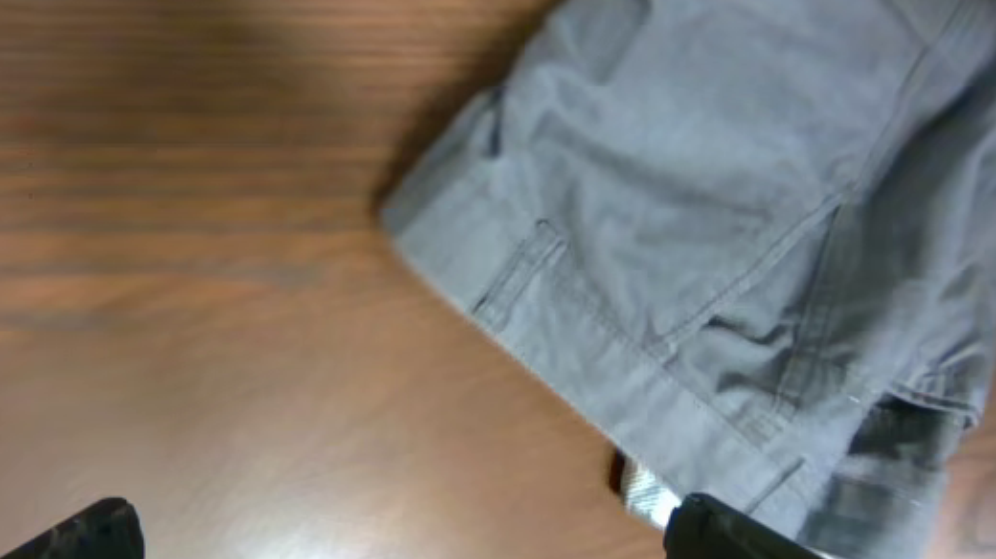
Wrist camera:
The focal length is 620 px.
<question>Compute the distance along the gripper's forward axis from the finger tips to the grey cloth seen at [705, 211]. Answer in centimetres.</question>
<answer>21.0</answer>
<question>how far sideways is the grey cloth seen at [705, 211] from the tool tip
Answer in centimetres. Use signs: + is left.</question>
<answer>-14.0</answer>
